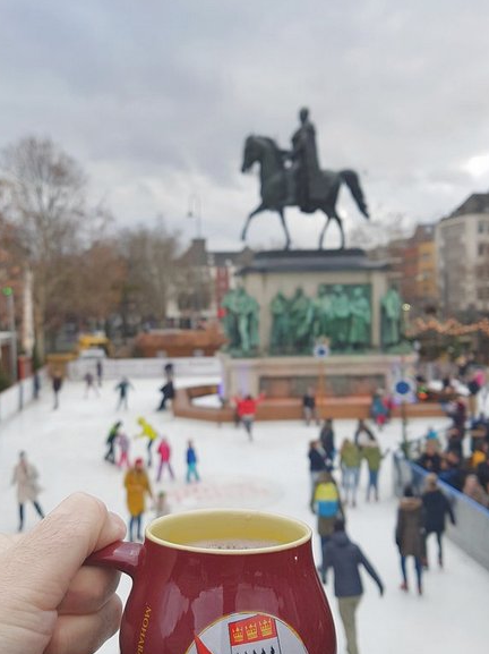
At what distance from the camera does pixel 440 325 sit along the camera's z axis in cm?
4078

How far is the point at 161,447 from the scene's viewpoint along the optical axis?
40.3 feet

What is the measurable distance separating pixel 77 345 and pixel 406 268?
36041mm

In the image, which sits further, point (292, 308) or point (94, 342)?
point (94, 342)

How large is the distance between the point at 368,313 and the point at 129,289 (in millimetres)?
42372

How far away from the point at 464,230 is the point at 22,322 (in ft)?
138

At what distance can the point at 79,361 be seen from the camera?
34480mm

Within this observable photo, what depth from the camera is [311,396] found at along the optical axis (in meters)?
18.9

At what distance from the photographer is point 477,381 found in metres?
19.8

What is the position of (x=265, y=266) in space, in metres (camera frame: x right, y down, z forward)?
(0.67, -1.93, 22.01)

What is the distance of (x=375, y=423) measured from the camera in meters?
18.5

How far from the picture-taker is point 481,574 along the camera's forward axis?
7.73 m

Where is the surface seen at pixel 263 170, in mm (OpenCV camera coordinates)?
(591, -5017, 22110)

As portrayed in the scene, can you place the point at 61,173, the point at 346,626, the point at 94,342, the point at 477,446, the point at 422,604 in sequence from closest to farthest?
the point at 346,626
the point at 422,604
the point at 477,446
the point at 61,173
the point at 94,342

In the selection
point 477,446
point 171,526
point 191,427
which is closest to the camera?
point 171,526

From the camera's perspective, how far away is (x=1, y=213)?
1031 inches

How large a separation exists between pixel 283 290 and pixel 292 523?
2046 centimetres

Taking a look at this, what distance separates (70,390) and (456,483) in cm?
2206

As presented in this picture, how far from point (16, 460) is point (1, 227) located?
1237 centimetres

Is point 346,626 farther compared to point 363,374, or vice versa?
point 363,374

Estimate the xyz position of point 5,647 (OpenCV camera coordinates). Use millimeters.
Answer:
(-463, 619, 1269)

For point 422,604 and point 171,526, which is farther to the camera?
point 422,604

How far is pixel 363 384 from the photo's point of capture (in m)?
21.4
